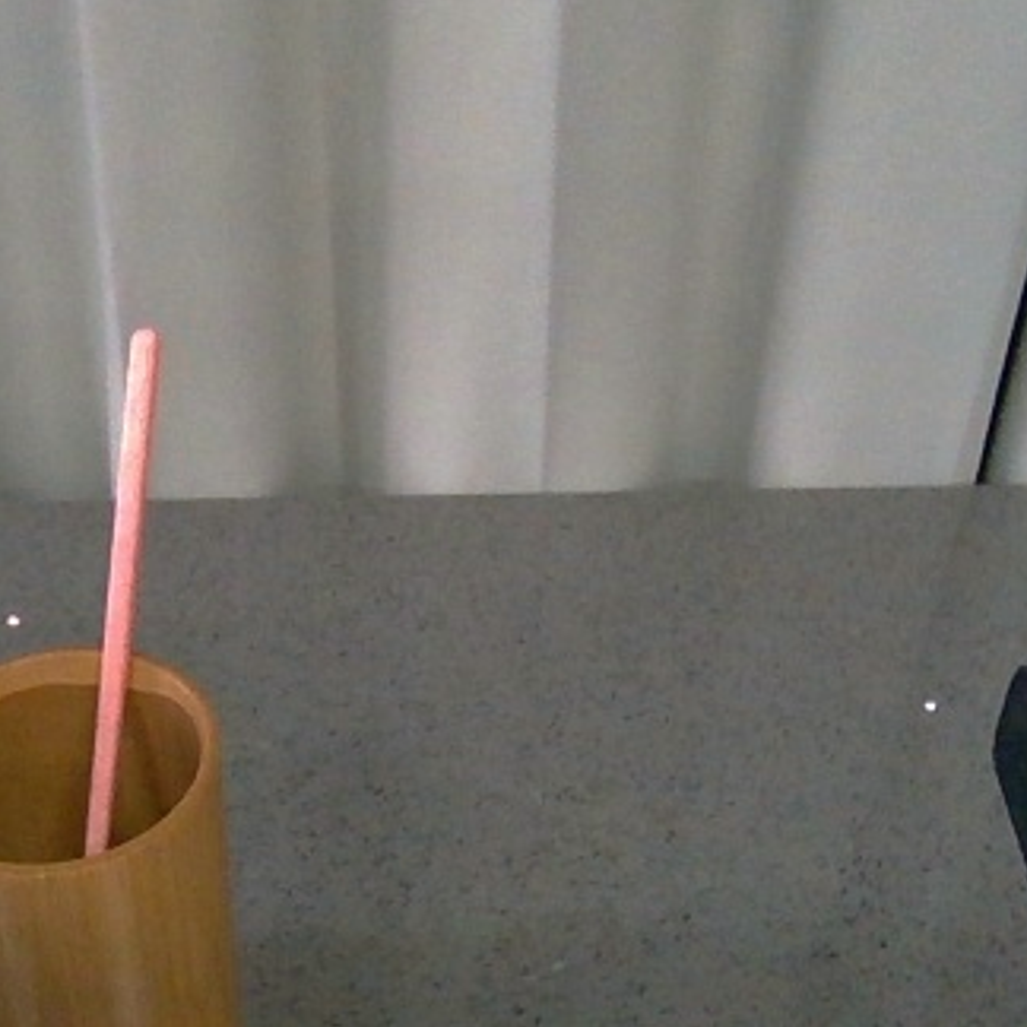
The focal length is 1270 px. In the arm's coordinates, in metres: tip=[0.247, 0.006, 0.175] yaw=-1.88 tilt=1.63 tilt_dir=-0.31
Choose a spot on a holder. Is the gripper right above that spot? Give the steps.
Holder: at (87, 920)
Going straight down, the gripper lands: below the image
Error right in the image ≈ -0.074 m
Error up in the image ≈ 0.127 m
Image right, in the arm's axes = (cos(yaw), sin(yaw)) = (cos(-1.88), sin(-1.88)) = (-0.304, -0.953)
Image up, in the arm's axes = (-sin(yaw), cos(yaw)) = (0.953, -0.304)
Move = error right · image right + error up · image up = -0.074 · (-0.304, -0.953) + 0.127 · (0.953, -0.304) = (0.144, 0.032) m
New position = tip + move = (0.247, 0.006) + (0.144, 0.032) = (0.391, 0.038) m
Length of the move = √(0.144² + 0.032²) = 0.148 m
Lined up (within 0.02 m)? 0.148 ≥ 0.02, so no
